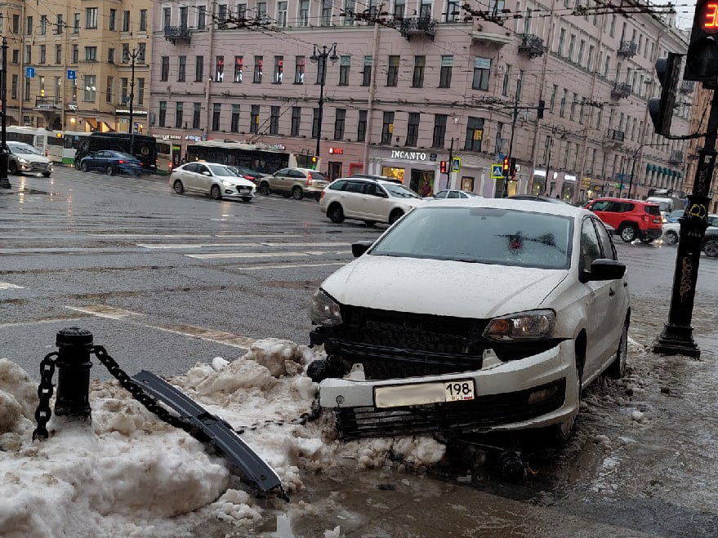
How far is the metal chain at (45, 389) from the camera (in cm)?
392.9
